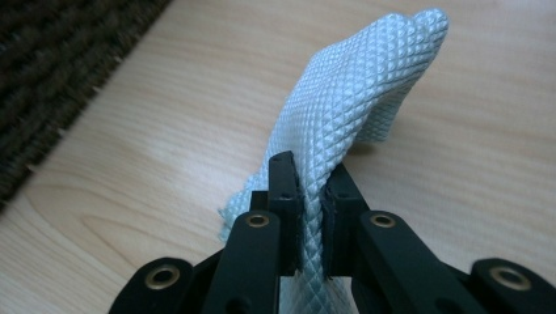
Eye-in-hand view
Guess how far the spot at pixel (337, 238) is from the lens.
Approximately 3.0 in.
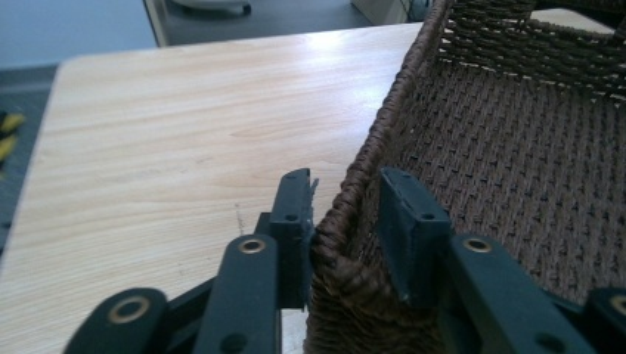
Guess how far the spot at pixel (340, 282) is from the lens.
Approximately 3.3 in.
